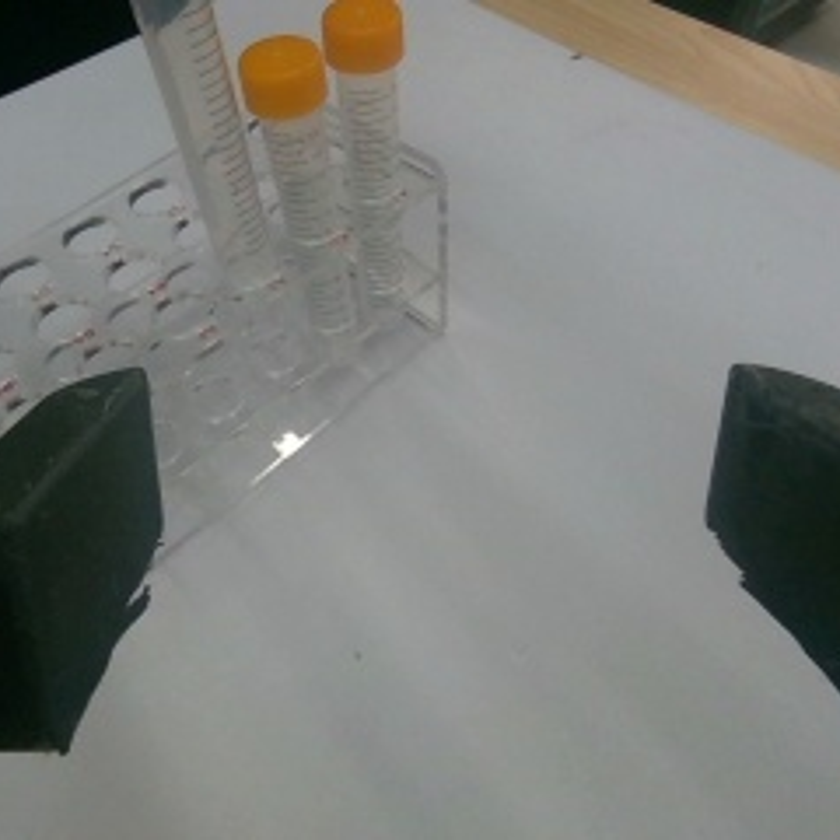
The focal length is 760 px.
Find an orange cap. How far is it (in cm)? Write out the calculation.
Position in the image: (348, 50)
Edges: (323, 36), (400, 36)
Size in pixels = 400 - 323 = 77 px
Physical size: about 1.9 cm
Depth = focal length * physical size / size in pixels = 760 * 1.9 / 77 = 18.8 cm
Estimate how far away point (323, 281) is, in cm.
23.1
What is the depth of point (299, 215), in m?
0.21
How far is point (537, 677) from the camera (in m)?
0.21
